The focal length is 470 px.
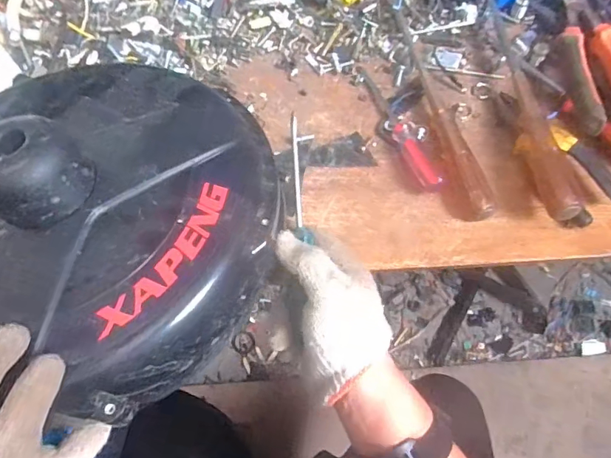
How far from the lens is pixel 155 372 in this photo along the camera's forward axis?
0.291 m

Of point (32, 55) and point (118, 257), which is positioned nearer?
point (118, 257)

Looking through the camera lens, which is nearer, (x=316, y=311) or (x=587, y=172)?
(x=316, y=311)

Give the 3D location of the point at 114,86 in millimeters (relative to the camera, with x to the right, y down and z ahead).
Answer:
(-163, -121, 416)

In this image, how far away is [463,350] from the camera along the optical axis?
1.101 m

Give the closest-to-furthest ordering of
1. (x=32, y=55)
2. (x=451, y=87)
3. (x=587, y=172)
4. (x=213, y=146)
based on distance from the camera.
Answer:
(x=213, y=146) → (x=587, y=172) → (x=451, y=87) → (x=32, y=55)

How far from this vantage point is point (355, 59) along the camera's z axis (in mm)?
534

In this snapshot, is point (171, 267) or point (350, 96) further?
point (350, 96)

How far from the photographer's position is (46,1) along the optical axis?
1.942ft

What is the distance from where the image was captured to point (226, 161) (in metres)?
0.354

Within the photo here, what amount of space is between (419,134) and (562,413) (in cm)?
86.4

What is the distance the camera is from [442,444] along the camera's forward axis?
1.003ft

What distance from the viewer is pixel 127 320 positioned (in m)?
0.287

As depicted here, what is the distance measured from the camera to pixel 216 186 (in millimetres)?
340

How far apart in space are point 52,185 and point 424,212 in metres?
0.313

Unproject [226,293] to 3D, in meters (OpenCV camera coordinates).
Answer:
(-0.053, 0.044, 0.312)

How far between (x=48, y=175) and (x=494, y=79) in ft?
1.426

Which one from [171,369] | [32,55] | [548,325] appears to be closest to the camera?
[171,369]

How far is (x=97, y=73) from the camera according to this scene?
43.0cm

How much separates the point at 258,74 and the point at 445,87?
0.662ft

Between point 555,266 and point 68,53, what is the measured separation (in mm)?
1136

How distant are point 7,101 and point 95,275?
0.211 m

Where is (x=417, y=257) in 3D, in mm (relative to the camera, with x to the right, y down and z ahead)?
(103, 27, 431)
